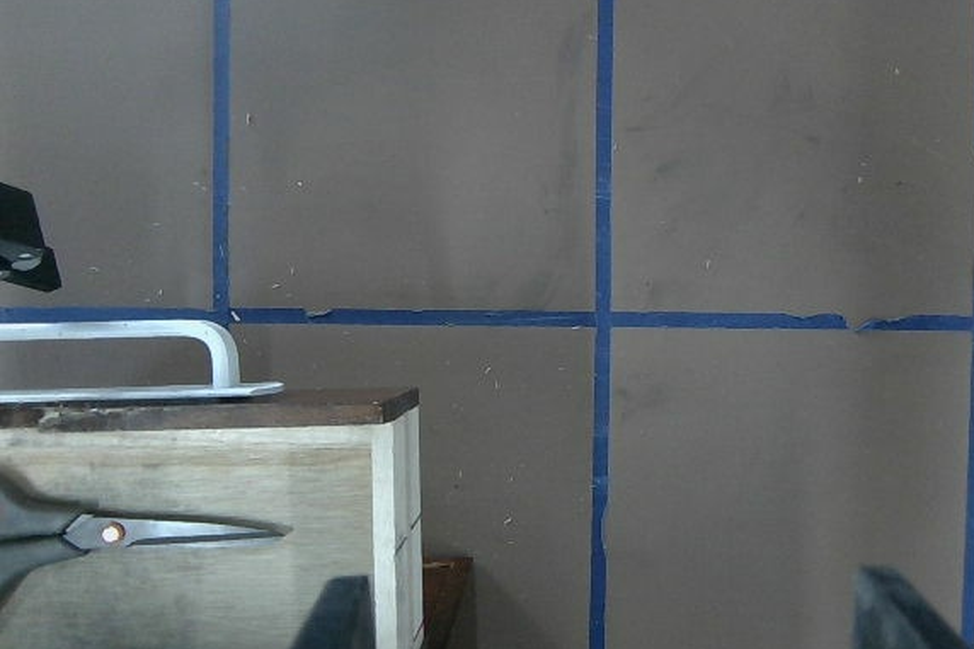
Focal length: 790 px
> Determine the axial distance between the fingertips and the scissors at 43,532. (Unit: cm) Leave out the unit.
19.2
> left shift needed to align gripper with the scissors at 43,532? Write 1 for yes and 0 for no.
1
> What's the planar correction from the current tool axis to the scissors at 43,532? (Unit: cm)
left: 24.5, then down: 6.7
